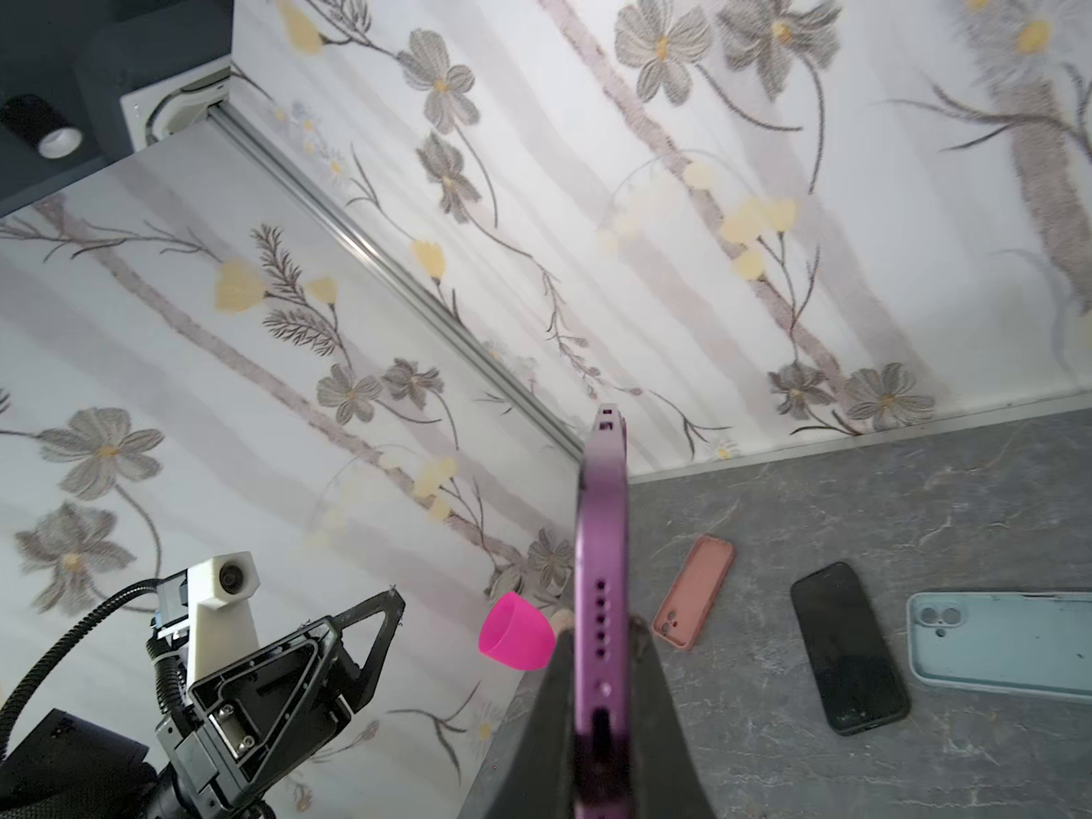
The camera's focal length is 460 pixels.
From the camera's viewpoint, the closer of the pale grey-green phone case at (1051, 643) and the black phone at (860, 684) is the pale grey-green phone case.
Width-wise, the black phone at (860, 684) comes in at 7 cm.
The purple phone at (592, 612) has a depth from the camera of 7 cm.
